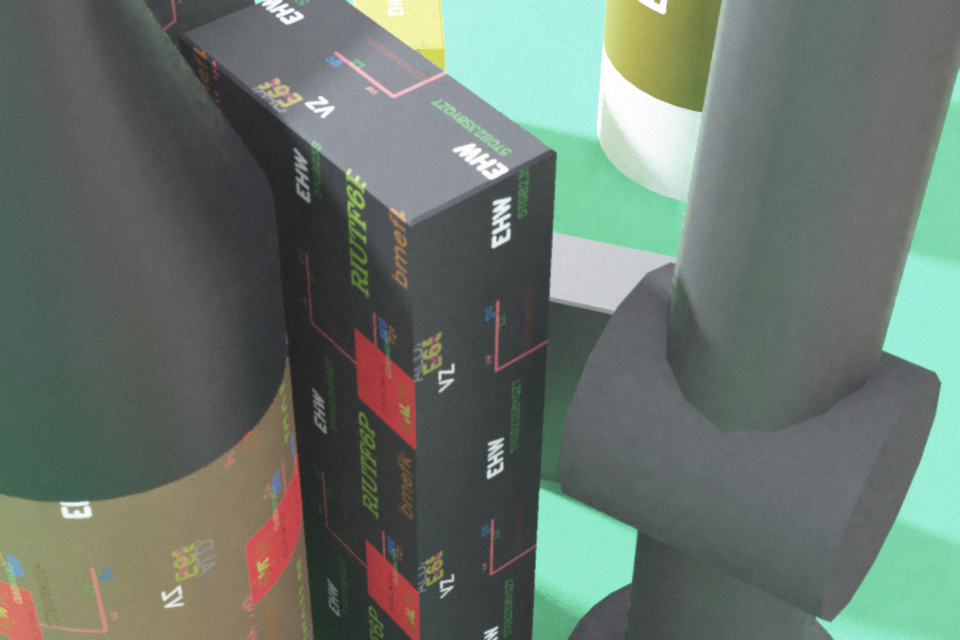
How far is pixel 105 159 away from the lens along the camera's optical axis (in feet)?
0.954

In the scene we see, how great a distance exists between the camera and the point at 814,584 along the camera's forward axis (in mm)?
346

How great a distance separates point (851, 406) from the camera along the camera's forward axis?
0.344 m

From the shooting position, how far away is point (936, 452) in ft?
1.770

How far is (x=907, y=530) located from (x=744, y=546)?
18.1 centimetres

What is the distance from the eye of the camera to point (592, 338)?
0.484 metres

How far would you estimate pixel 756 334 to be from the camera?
333 millimetres

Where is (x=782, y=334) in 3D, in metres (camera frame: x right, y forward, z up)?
(0.057, 0.331, -0.003)

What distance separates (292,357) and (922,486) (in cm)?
22.2

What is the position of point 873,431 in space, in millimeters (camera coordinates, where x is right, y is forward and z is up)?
(77, 340, -22)

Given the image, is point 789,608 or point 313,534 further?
point 313,534

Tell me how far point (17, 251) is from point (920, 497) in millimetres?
321

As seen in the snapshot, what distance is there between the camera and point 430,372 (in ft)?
1.182

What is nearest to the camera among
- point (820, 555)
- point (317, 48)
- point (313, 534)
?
point (820, 555)

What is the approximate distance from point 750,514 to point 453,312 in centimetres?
7.2

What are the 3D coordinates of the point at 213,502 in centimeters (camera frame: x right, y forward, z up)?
(-5.2, 33.8, -3.5)

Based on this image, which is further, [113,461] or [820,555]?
[820,555]

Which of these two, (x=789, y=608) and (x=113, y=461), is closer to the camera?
(x=113, y=461)

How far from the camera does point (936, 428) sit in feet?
1.795

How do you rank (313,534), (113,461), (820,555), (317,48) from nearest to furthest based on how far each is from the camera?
(113,461) → (820,555) → (317,48) → (313,534)

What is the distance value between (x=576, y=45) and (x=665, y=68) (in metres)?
0.110

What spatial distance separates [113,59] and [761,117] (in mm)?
113

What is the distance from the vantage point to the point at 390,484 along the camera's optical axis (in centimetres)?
39.1
